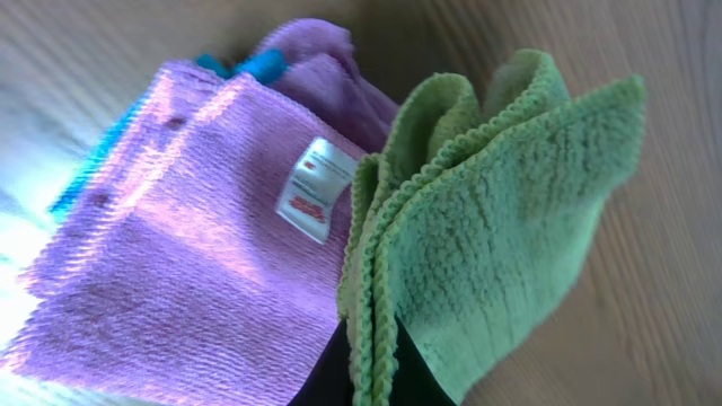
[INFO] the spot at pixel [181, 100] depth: 15.3 cm
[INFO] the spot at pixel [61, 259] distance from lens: 14.5 cm
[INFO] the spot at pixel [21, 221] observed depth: 17.6 cm
